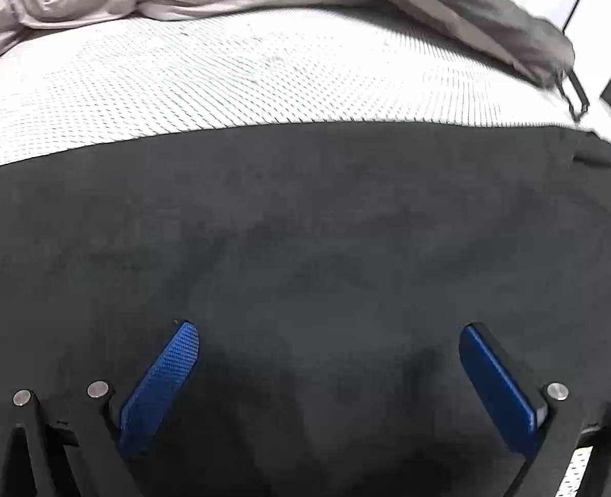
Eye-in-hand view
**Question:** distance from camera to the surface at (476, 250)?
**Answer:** 19.6 cm

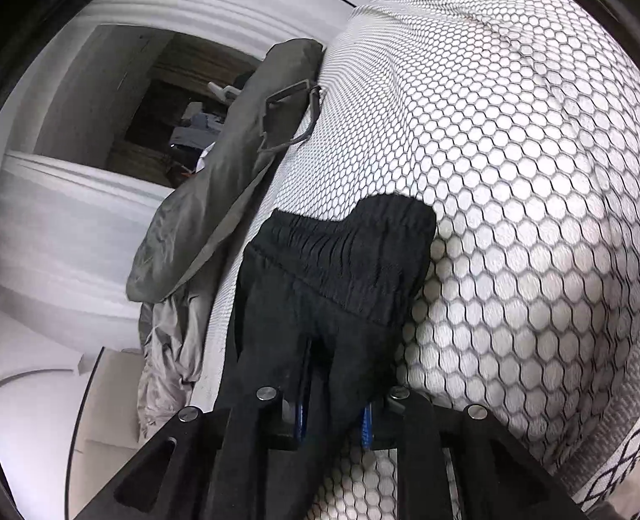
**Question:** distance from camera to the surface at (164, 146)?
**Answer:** 277.7 cm

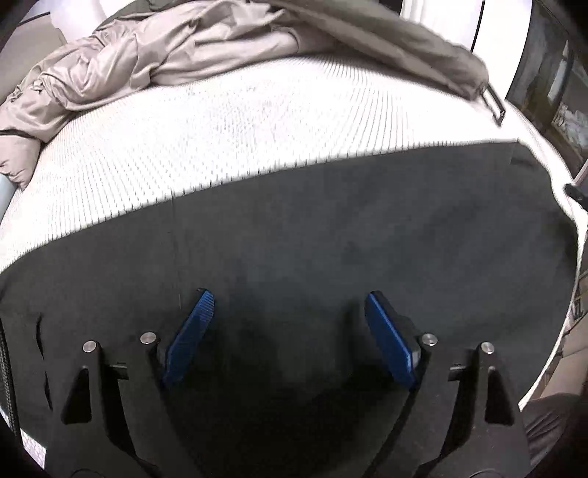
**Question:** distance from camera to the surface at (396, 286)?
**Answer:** 15.5 cm

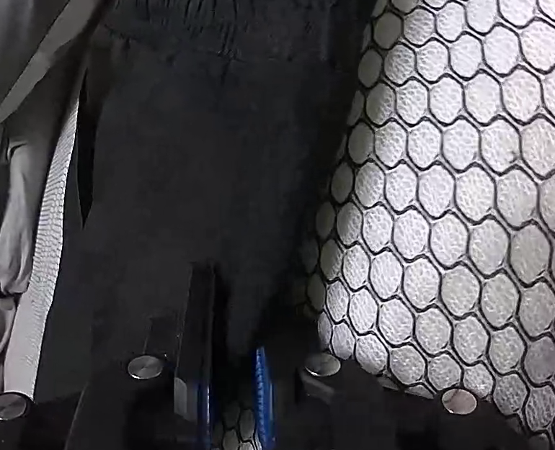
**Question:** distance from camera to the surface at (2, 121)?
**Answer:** 56.7 cm

